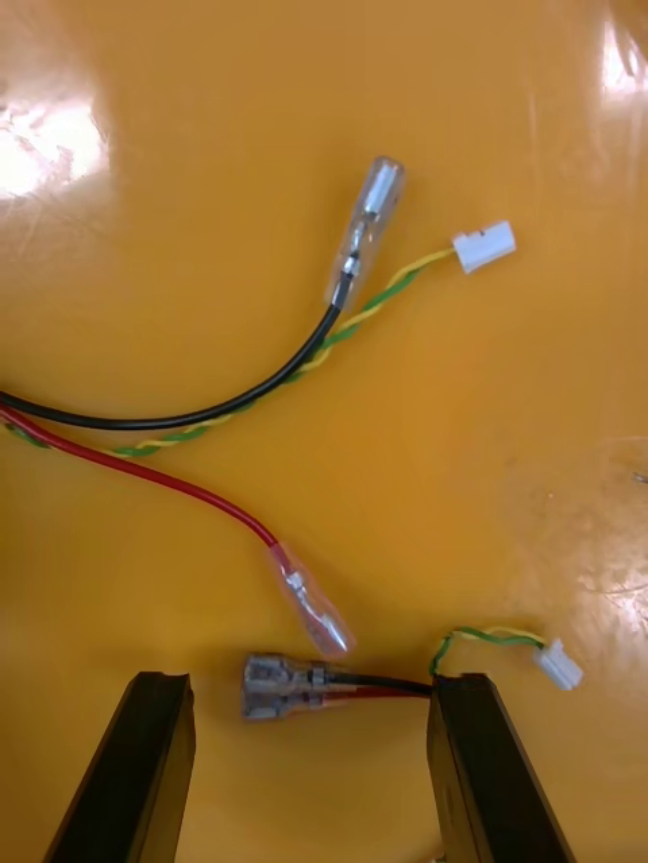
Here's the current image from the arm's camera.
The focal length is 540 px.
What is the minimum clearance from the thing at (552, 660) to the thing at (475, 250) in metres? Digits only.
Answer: 0.07
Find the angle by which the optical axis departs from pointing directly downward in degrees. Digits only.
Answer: 19
